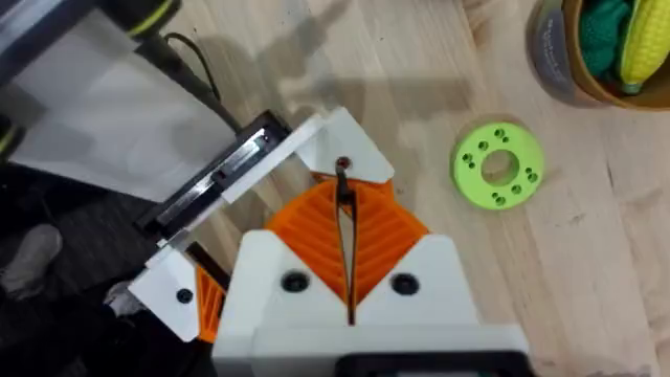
please estimate depth for the green vegetable near [600, 25]
Answer in centimetres.
Answer:
28.4
the depth at the white mounting block near [337, 147]? Answer in centimetres.
Answer:
22.1
Estimate depth: the bucket near [550, 58]. Answer in centimetres.
Answer:
30.7
